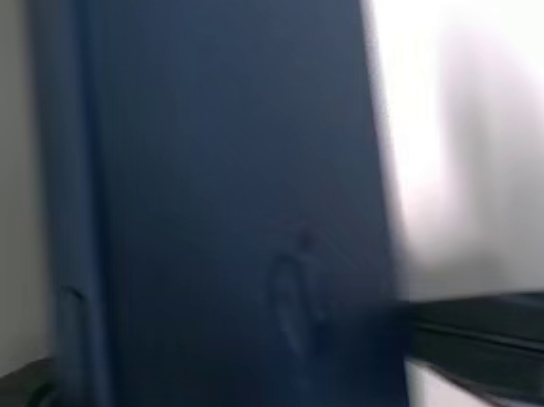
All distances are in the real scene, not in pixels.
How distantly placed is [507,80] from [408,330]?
8.8 centimetres

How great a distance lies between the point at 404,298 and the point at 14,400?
0.088 m

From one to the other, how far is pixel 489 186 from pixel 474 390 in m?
0.062

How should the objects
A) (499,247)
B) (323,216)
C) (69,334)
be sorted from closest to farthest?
(69,334)
(323,216)
(499,247)

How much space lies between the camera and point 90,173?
77 millimetres

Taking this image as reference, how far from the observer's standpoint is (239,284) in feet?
0.305

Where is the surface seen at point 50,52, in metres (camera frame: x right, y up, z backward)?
(-0.023, 0.015, -0.081)

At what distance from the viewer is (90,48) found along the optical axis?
0.265 feet

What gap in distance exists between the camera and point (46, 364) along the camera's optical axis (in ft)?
0.271

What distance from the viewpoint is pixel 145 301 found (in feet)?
0.257

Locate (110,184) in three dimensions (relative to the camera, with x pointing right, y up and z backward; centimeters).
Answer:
(-1.6, 0.2, -7.9)

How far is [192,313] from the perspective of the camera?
0.084m

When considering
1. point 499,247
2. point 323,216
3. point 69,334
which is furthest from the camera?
point 499,247

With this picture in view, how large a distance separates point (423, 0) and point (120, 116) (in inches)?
4.30

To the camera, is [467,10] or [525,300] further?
[467,10]

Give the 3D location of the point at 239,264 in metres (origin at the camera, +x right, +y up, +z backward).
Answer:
(-0.004, -0.008, -0.094)

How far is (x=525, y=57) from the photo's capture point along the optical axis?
0.199 meters

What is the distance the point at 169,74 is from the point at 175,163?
11 millimetres

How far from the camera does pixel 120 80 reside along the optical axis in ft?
0.272

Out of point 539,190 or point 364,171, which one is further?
point 539,190

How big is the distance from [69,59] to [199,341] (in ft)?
0.108

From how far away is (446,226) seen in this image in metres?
0.162
